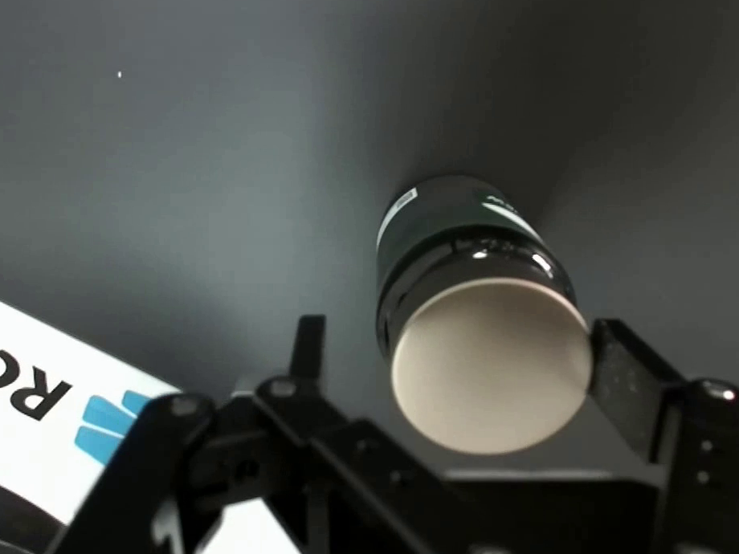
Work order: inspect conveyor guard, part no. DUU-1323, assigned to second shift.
<question>which of point 114,296 and point 457,512 does the camera see from farther away</question>
<answer>Point 114,296.</answer>
<question>How far is point 163,25 from me, looking through this camera?</question>
<answer>About 23.7 cm.</answer>
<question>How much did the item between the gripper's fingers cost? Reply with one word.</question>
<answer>Unknown</answer>
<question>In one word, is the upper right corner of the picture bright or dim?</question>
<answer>Dim</answer>
<question>which is deeper the bottle @ 438,217 or point 49,100</question>
<answer>Point 49,100.</answer>
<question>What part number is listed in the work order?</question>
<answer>The part number listed is DUU-1323.</answer>
<question>Judge whether point 69,414 lies more than 60 cm away from the camera. Reply YES or NO.</question>
<answer>NO.</answer>
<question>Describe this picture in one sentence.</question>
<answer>A dark bottle with a pale round lid sits on a dark grey surface between black gripper fingers, with part of a white printed item at the lower left.</answer>
